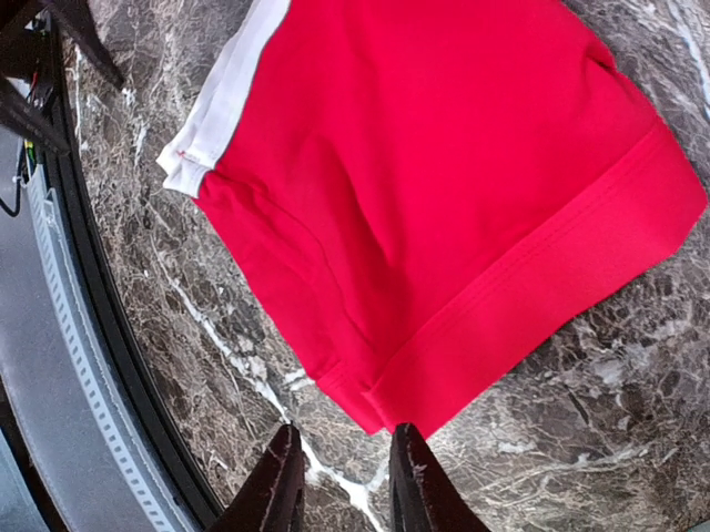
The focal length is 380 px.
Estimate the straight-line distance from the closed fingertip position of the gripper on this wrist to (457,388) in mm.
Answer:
58

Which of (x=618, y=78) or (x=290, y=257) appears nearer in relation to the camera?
(x=618, y=78)

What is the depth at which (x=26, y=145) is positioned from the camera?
1.095 feet

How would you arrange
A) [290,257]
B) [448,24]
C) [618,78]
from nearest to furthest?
[618,78], [448,24], [290,257]

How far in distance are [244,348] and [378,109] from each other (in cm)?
13.4

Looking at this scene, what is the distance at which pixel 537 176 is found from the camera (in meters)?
0.12

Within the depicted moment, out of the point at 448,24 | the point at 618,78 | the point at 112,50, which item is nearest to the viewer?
the point at 618,78

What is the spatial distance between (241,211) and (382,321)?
3.43 inches

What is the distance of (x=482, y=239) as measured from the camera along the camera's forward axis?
128mm

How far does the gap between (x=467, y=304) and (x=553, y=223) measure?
0.135 ft

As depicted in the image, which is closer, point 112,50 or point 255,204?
point 255,204

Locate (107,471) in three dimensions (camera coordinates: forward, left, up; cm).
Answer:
(28.8, 23.6, -20.4)

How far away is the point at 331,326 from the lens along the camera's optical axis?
15.4 centimetres

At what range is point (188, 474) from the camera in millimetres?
230

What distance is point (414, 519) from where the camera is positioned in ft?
0.22

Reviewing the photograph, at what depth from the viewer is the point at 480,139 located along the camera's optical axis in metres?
0.12

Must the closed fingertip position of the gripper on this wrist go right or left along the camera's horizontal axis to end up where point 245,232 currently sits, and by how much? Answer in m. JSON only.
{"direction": "left", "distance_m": 0.048}

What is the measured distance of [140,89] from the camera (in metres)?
0.22

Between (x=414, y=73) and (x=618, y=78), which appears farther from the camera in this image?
(x=414, y=73)

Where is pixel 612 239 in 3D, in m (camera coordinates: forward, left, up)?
(0.104, -0.089, 0.009)

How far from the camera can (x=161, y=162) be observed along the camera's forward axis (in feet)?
0.62

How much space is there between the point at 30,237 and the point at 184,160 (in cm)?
30.5

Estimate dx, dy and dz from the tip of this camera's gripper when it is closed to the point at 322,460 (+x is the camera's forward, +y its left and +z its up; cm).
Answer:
(8.3, 1.2, -4.7)

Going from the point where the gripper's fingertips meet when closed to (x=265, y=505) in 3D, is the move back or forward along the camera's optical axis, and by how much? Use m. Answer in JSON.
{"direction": "back", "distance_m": 0.032}

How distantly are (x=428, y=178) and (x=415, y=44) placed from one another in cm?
5.4

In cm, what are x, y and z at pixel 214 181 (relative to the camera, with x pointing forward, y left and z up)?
(17.9, 6.5, 4.2)

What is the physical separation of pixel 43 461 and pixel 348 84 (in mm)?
661
